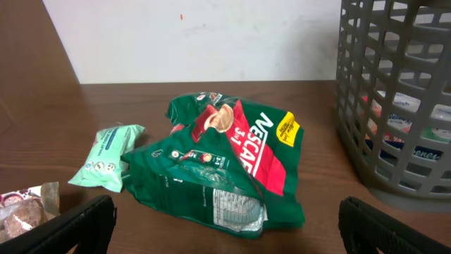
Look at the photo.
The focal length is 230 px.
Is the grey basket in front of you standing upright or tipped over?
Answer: standing upright
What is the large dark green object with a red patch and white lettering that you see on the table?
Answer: a Nescafe packet
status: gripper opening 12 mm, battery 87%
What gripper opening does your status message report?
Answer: 12 mm
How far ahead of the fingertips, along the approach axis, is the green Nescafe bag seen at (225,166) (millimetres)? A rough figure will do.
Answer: ~126 millimeters
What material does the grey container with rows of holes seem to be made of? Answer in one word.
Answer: plastic
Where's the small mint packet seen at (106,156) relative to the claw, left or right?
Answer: left
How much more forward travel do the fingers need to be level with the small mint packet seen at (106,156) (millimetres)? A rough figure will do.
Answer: ~209 millimeters
